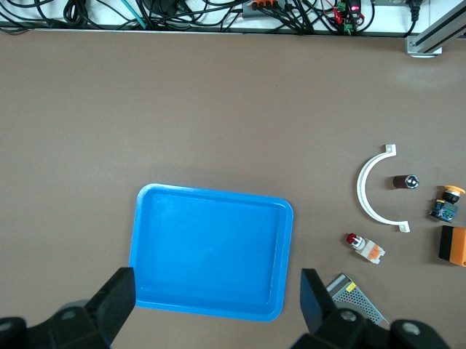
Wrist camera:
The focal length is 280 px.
Can the hand, opened 20 cm, get around the blue tray? Write 1 for yes and 0 for no. -> 0
